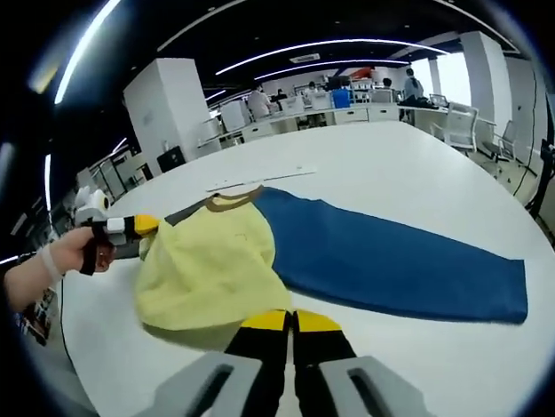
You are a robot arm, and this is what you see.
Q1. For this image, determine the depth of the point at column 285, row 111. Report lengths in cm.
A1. 210.9 cm

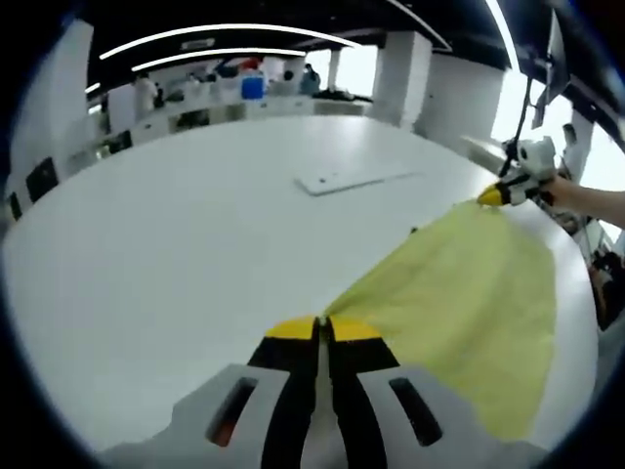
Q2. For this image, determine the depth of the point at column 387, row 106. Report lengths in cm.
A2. 219.7 cm

